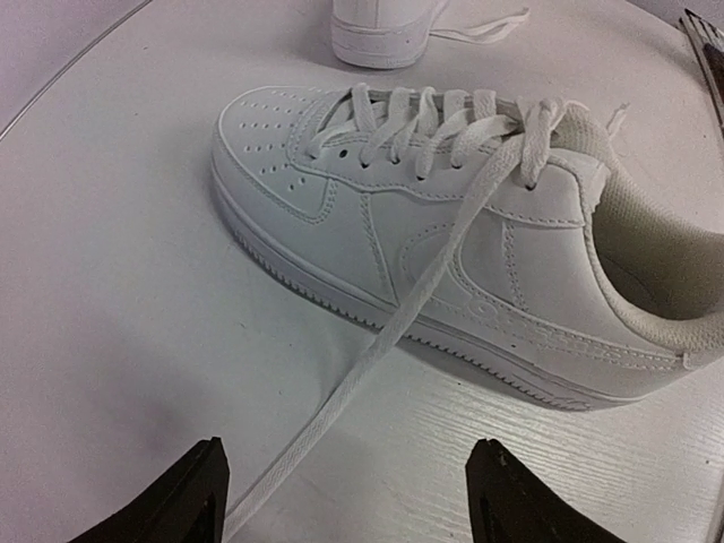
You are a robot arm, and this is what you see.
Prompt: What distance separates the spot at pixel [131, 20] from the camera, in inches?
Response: Approx. 13.9 inches

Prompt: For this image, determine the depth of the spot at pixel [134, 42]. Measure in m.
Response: Approx. 0.328 meters

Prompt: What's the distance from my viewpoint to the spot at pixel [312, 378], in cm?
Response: Approx. 18.4 centimeters

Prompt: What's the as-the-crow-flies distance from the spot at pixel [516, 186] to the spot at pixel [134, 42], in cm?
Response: Approx. 42.5 centimeters

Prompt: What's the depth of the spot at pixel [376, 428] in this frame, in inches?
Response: Approx. 6.8 inches

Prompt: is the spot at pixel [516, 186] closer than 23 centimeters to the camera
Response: Yes

